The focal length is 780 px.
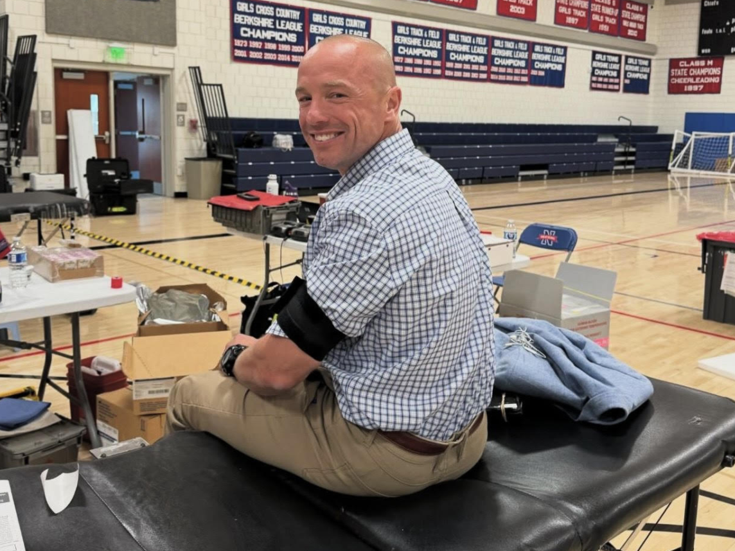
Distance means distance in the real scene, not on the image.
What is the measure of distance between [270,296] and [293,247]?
1.21ft

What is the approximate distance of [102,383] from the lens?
351 cm

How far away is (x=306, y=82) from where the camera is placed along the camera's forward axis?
1.84 m

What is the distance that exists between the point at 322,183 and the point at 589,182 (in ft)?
22.4

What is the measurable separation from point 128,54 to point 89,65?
2.08 ft

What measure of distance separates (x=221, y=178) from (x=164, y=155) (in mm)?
1099

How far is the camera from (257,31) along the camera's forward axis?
44.2 ft

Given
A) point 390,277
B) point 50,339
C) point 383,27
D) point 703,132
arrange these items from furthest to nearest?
point 703,132
point 383,27
point 50,339
point 390,277

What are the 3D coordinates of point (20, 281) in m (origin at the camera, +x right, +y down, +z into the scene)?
(-1.46, 0.03, 3.26)

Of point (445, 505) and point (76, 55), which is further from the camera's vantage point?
point (76, 55)

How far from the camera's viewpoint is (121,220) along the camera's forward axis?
1028 cm

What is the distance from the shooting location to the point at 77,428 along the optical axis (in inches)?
120

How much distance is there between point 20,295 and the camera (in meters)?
3.15

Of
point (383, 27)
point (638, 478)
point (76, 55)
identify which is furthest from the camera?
point (383, 27)

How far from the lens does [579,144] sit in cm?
1865

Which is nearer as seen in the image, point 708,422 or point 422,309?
point 422,309

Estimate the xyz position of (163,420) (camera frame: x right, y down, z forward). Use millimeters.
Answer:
(-820, 585, 3111)

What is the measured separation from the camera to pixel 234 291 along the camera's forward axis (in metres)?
6.28

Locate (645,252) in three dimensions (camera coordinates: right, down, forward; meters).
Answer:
(3.09, -0.26, 8.64)

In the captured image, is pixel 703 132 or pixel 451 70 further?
pixel 703 132

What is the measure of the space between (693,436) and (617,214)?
10.2m

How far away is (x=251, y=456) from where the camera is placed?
196 centimetres

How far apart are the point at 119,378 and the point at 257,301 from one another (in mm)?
1104
